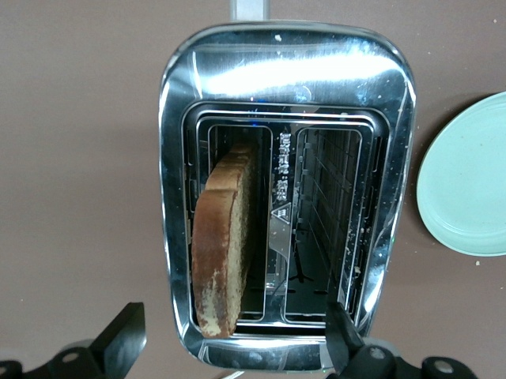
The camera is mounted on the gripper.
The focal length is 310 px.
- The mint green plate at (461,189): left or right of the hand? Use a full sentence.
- Horizontally, the mint green plate at (461,189) is offset from the gripper to the right.
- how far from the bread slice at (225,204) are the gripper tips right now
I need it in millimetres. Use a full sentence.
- The Euclidean distance from the gripper fingertips to the bread slice at (225,204) is 56mm.
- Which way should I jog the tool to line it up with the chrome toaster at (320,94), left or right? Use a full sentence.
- For alignment with the chrome toaster at (320,94), the direction of travel is right.
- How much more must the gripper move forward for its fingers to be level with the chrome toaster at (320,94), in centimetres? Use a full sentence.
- For the fingertips to be even with the chrome toaster at (320,94), the arm must advance 1.2cm.
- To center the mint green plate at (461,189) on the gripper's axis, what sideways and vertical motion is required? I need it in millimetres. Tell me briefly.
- Move the gripper 259mm to the right and 48mm up.
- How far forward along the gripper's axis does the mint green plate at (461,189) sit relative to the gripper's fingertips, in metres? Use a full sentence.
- Along the gripper's pointing direction, the mint green plate at (461,189) lies ahead of the fingertips by 0.209m.
